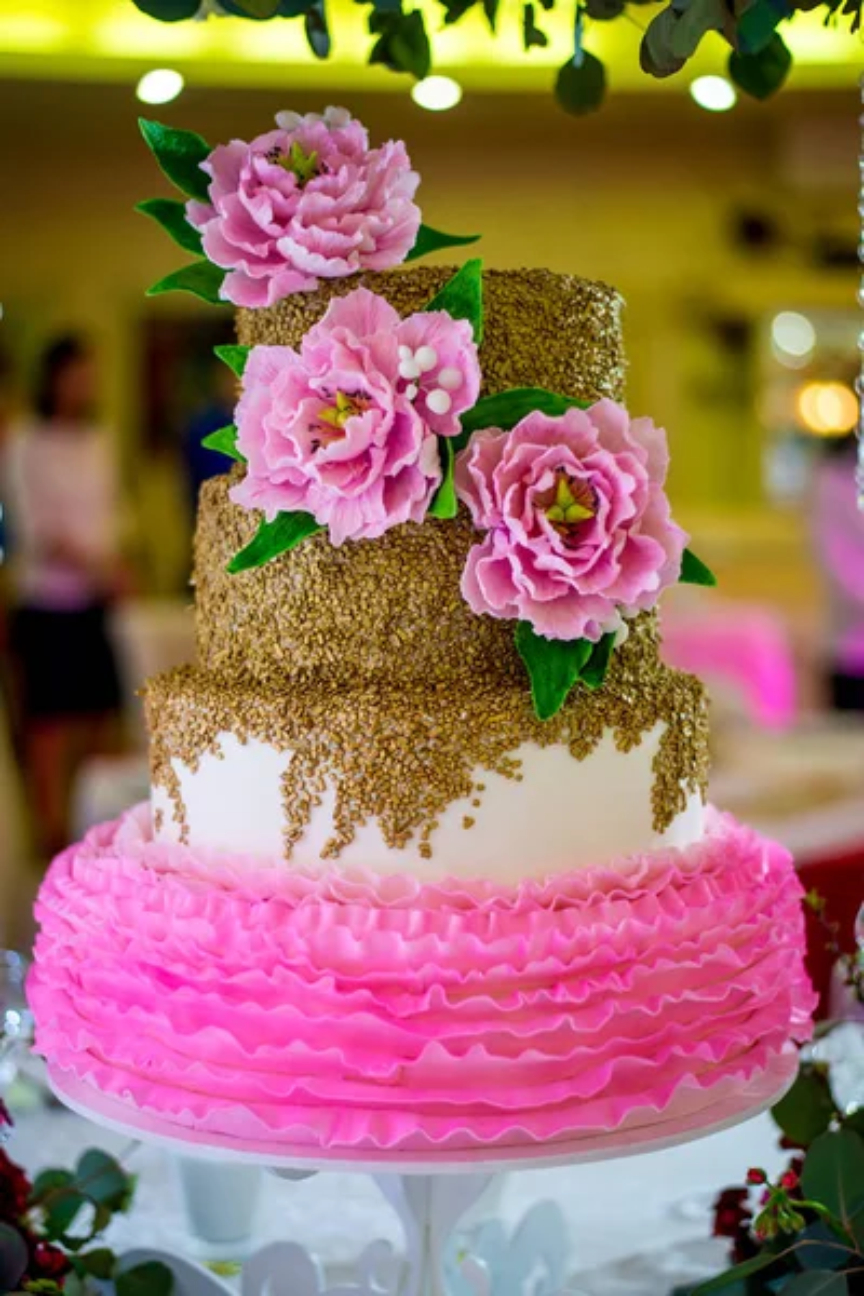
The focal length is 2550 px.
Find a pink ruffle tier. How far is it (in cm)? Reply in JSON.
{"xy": [413, 994], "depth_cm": 102.6}
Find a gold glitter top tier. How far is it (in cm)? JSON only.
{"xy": [515, 322], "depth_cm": 112.3}
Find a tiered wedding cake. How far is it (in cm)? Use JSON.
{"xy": [420, 724], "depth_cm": 108.3}
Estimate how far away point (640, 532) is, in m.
1.076
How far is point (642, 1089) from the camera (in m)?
1.041
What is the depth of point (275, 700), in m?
1.105
